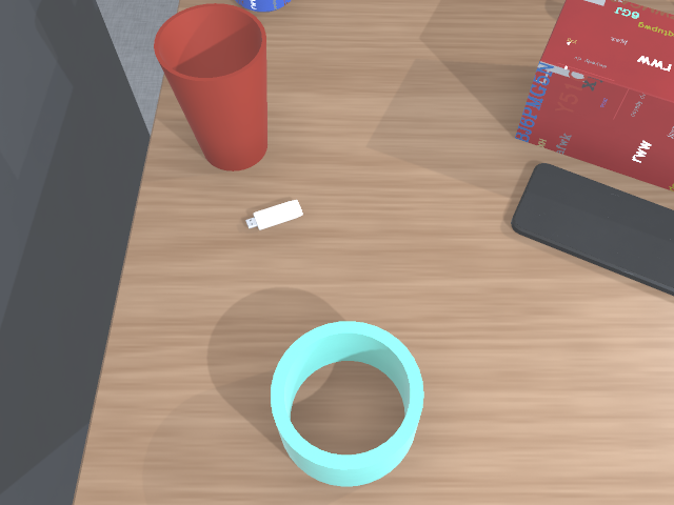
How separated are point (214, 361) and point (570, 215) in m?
0.289

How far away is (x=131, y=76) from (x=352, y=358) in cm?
120.2

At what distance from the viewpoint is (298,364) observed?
422mm

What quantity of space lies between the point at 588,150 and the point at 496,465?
267 mm

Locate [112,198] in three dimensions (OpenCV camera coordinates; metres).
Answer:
(-0.296, -0.071, 0.892)

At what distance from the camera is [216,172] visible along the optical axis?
0.545 metres

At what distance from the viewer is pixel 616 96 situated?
0.476 m

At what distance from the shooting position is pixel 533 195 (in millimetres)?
518

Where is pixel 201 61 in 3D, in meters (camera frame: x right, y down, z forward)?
(-0.103, -0.146, 0.513)

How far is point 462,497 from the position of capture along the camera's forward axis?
1.353 feet

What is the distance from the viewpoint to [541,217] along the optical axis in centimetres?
50.7

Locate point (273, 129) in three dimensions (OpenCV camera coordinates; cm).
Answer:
(-5.4, -10.4, 56.7)

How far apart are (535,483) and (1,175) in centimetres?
52.3

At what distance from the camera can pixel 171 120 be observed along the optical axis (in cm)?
57.4

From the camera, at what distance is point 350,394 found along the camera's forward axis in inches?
17.64

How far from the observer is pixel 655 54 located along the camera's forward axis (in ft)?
1.584
